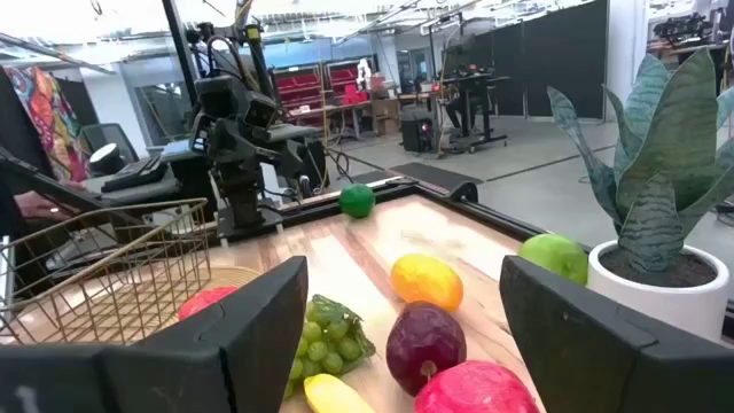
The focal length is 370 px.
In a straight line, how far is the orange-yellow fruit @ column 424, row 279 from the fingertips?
approx. 0.296 metres

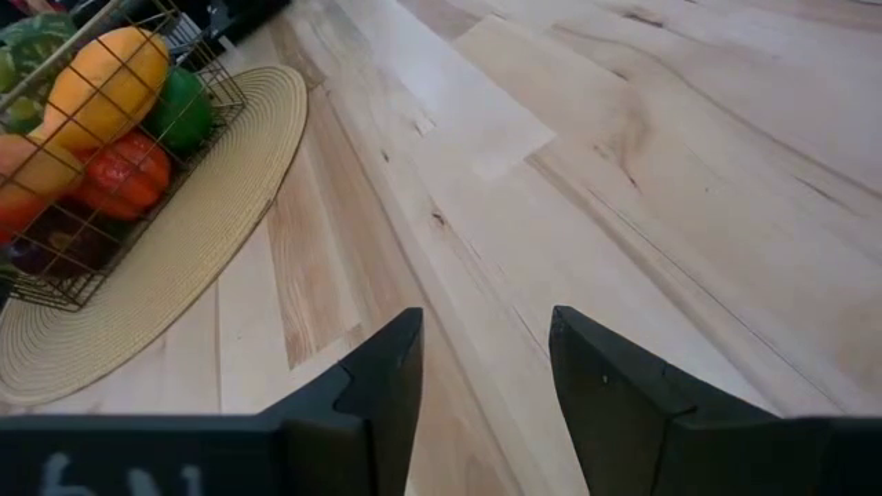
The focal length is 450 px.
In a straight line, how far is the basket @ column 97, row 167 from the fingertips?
approx. 0.387 metres

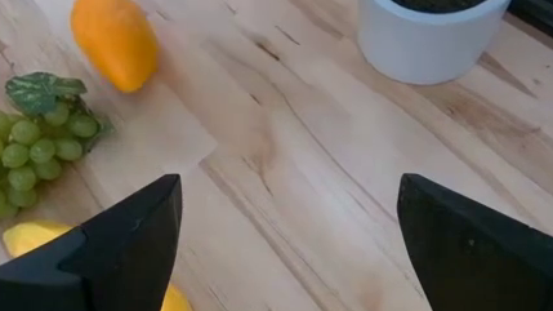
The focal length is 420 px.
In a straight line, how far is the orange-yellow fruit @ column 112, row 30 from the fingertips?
approx. 0.253 metres

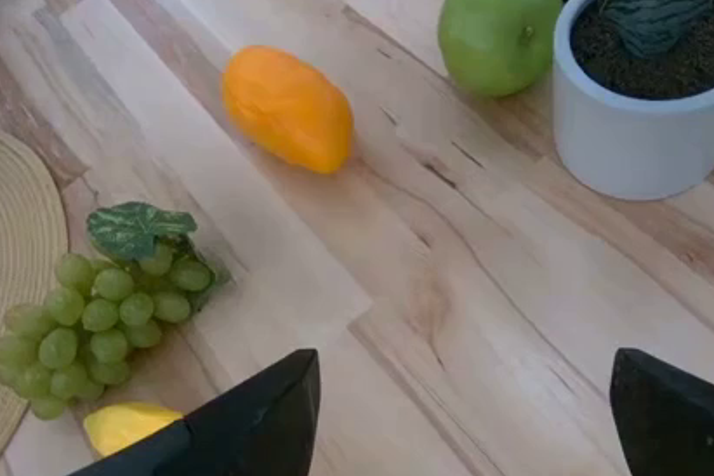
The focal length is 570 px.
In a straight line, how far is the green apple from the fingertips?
approx. 0.253 metres

